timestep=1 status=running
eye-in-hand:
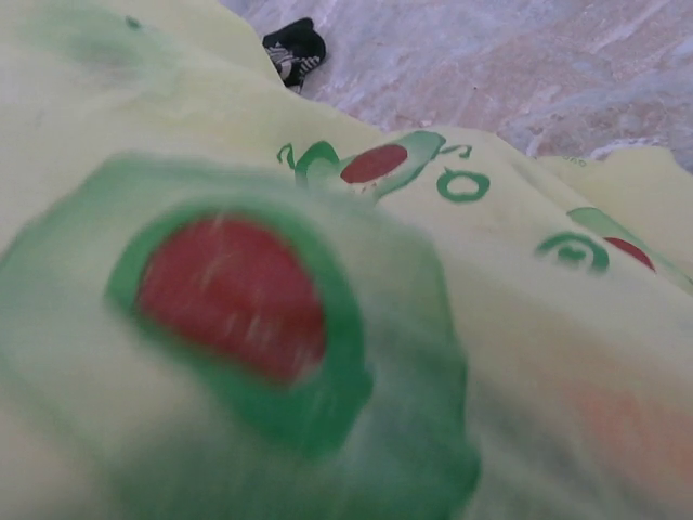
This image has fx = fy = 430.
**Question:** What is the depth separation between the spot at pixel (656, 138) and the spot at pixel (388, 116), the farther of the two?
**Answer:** ~111 mm

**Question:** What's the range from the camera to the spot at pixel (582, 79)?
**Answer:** ~275 mm

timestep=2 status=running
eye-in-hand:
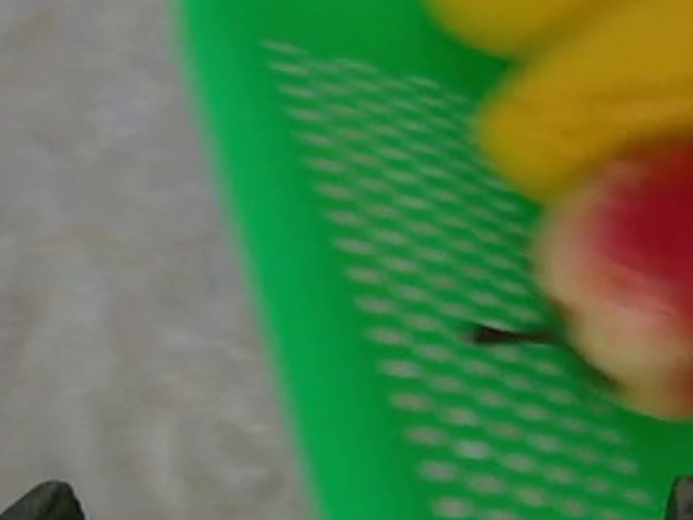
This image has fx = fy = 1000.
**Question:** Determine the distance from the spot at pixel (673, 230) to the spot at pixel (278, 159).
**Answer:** ~85 mm

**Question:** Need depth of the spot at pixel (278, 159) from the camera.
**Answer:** ~222 mm

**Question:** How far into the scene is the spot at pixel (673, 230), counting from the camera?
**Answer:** ~194 mm

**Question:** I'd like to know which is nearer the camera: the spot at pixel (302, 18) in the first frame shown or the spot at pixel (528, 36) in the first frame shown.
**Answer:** The spot at pixel (528, 36) in the first frame shown

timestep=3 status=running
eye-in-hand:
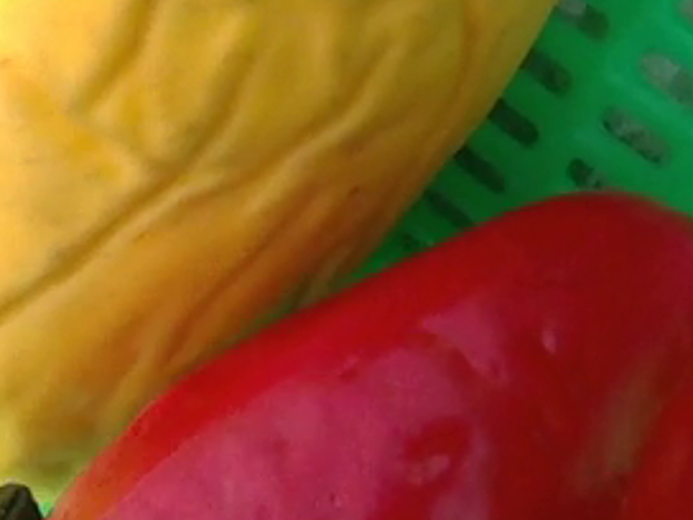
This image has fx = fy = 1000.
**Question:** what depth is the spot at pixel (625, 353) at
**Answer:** ~74 mm

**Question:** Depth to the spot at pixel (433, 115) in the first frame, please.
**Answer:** ~325 mm

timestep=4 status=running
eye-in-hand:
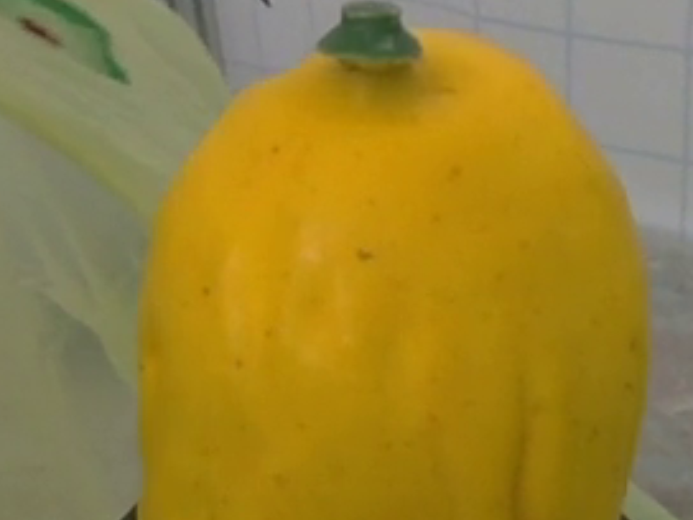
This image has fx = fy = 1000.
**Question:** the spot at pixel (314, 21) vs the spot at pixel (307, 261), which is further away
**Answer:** The spot at pixel (314, 21)

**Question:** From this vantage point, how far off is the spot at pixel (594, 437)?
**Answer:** ~69 mm

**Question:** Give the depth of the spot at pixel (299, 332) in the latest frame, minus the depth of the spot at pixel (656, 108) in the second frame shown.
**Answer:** -146 mm

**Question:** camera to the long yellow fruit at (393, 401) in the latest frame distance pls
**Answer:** ~64 mm

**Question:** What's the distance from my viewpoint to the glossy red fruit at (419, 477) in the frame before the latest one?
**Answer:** ~67 mm

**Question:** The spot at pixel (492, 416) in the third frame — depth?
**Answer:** ~69 mm

